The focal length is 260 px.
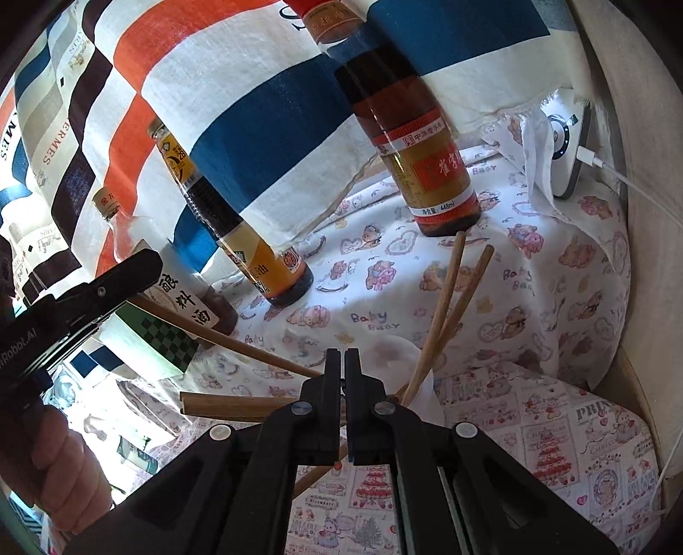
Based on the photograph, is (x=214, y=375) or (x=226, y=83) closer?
(x=226, y=83)

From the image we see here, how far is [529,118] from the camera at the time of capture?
12.8 cm

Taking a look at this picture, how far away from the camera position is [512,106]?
0.387 ft

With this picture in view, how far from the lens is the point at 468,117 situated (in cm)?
13.7

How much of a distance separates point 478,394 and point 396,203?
0.225 metres

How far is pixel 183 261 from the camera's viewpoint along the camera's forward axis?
27.9 cm

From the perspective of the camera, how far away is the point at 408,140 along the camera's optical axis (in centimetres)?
16.3

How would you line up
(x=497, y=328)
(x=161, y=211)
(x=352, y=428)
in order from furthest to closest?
(x=161, y=211)
(x=497, y=328)
(x=352, y=428)

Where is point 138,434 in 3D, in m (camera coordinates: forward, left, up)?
(0.582, 0.690, -0.500)

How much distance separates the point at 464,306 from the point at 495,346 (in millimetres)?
145

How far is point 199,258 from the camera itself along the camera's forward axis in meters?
0.307

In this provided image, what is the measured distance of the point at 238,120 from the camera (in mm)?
140

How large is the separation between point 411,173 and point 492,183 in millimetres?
108

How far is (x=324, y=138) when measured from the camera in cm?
17.2

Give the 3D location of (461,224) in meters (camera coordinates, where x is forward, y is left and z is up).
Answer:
(0.197, -0.099, 0.052)

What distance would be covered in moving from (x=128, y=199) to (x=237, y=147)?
0.742ft

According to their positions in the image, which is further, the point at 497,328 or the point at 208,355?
the point at 208,355

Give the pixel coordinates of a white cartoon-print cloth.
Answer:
(576, 299)
